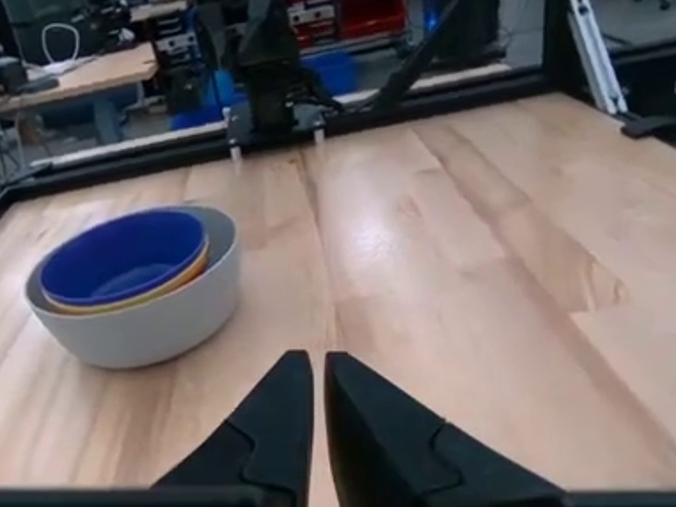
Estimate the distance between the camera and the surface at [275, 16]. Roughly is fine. 527 mm.
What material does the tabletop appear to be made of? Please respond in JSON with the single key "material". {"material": "wood"}
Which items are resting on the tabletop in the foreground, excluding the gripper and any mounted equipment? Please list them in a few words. Nested blue, yellow and grey bowls
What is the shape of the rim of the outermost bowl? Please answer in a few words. Round
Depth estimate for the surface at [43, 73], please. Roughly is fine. 2448 mm.
